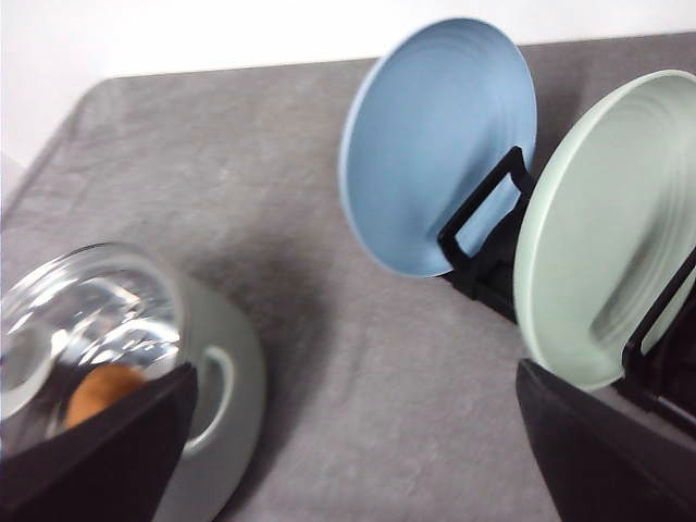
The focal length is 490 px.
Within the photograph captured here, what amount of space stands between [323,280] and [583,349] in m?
0.257

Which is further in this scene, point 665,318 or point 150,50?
point 150,50

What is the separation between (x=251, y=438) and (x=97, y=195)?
50.1 cm

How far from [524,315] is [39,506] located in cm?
25.1

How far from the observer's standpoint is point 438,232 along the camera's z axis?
395 mm

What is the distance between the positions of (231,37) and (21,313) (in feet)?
1.619

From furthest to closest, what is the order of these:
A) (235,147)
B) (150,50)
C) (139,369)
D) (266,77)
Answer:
(150,50), (266,77), (235,147), (139,369)

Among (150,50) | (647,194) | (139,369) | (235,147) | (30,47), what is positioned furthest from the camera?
(30,47)

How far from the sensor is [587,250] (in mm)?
319

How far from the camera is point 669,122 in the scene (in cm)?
31.3

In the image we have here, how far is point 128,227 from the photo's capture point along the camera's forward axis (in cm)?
66.3

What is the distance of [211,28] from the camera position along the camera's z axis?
729mm

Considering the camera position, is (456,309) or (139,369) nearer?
(456,309)

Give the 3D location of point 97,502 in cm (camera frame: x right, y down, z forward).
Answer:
(-4.4, 4.1, 8.3)

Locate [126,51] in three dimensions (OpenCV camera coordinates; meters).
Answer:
(-0.388, -0.350, 0.832)

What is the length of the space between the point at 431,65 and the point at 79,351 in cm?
41.0

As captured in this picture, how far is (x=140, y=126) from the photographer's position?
0.783m

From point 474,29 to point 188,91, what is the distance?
0.559 meters

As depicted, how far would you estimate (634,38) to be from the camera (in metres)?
0.520

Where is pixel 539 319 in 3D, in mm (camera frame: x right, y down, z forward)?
(107, 35, 289)

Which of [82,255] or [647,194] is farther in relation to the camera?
[82,255]

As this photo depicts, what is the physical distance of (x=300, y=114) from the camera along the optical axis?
654mm

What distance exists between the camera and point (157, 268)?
0.398m
